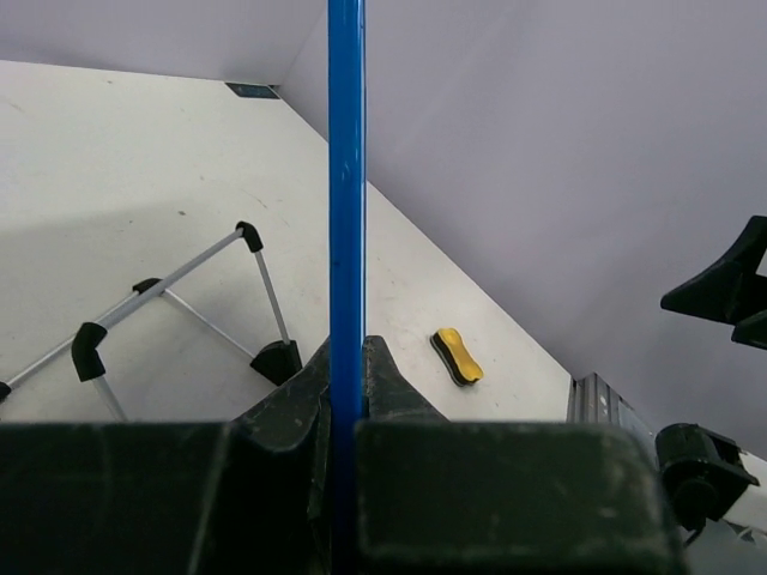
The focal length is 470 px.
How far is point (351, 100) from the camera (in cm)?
7.7
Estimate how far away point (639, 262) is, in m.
0.715
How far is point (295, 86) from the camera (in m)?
0.843
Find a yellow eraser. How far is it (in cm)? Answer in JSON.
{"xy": [464, 370], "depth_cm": 53.8}
